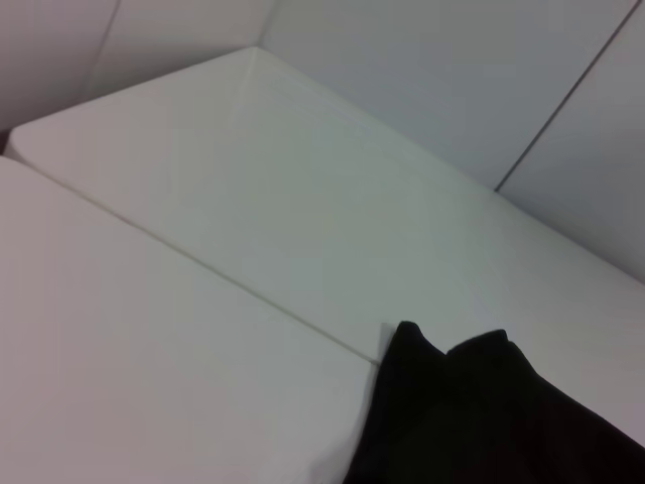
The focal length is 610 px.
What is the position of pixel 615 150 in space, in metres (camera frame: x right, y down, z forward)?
(0.397, -0.127, 0.823)

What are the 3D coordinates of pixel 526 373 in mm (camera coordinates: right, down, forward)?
(134, 82, 395)

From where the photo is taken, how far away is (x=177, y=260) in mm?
317

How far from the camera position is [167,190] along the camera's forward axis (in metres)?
0.37

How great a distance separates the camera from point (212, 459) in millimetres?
224

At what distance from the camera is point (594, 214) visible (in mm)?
856

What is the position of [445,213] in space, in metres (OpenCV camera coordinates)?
(0.137, -0.035, 0.649)

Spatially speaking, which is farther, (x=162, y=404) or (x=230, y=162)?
(x=230, y=162)

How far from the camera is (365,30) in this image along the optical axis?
81.6 centimetres

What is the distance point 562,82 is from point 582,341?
1.331 feet

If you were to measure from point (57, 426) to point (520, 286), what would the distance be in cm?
46.3

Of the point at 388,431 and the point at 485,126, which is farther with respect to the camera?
the point at 485,126

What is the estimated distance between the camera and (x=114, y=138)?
393 mm

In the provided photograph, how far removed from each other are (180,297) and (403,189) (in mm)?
392

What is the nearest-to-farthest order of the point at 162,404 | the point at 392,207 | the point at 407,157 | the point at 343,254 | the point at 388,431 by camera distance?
the point at 162,404
the point at 388,431
the point at 343,254
the point at 392,207
the point at 407,157

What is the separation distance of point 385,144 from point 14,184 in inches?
20.64

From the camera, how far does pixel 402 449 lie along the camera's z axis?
27.4 centimetres

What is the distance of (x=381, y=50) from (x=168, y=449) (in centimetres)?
70.4

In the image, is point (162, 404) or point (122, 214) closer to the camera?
point (162, 404)

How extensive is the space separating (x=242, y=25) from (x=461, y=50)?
0.934ft

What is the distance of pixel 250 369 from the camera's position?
0.28m

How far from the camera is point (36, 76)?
440 mm

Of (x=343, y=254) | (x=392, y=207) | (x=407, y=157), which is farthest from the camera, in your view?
(x=407, y=157)
